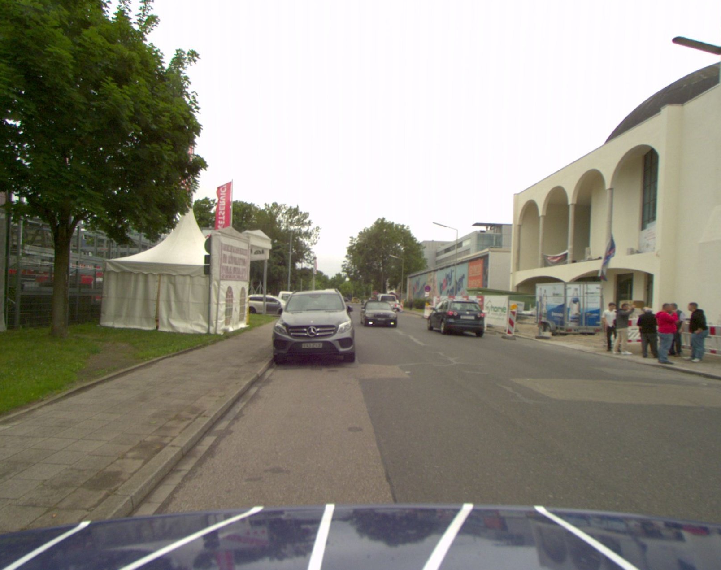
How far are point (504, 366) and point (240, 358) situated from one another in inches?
257

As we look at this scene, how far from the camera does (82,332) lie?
1216cm

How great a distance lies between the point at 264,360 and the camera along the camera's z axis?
33.0ft

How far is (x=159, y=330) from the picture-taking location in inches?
519

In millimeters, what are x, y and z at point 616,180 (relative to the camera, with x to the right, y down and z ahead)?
(15426, -6305, 26475)

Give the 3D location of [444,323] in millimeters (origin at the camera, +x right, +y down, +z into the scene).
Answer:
(3440, 1654, 17540)

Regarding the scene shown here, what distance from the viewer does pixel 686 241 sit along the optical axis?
846 inches

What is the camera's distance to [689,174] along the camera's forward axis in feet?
70.9

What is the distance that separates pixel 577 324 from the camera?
63.9 ft

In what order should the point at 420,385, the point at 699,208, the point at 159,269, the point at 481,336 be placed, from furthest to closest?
the point at 699,208 → the point at 481,336 → the point at 159,269 → the point at 420,385

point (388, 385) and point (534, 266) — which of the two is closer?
point (388, 385)

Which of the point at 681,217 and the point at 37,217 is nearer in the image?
the point at 37,217

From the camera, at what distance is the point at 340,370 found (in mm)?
9270

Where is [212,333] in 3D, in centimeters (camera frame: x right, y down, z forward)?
(-502, 163, 1327)

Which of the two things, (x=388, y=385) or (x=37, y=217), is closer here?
(x=388, y=385)

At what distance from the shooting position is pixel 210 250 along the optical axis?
1323 centimetres

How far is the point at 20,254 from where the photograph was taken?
11076 millimetres

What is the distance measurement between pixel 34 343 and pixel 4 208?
3488 millimetres

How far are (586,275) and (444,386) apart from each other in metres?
28.2

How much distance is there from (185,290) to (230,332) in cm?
235

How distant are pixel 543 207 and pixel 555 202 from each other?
18.1 feet

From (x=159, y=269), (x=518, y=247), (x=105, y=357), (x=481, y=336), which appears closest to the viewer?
(x=105, y=357)

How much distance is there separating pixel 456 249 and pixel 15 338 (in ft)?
114
